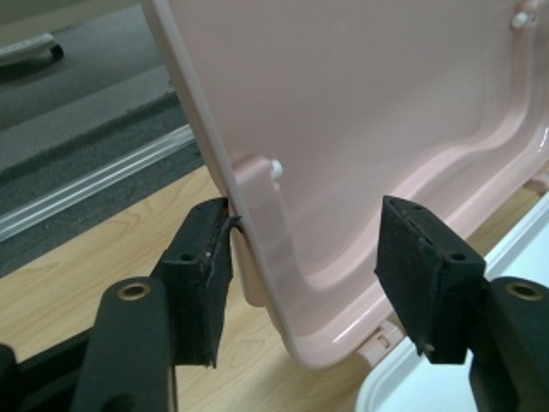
Depth of the lid at pixel (383, 103) from the viewer (centimeters)? Roughly is fine. Just the number. Answer: 17
Depth of point (186, 136) from the viewer (centimeters)? Roughly is fine. Just the number. Answer: 129
Depth of point (331, 151) from the viewer (centimeters)? Roughly is fine. Just the number. Answer: 15
Depth of point (129, 102) from the viewer (centimeters)? Roughly is fine. Just the number. Answer: 140
Depth of point (21, 351) from the viewer (centimeters)? Roughly is fine. Just the number. Answer: 28
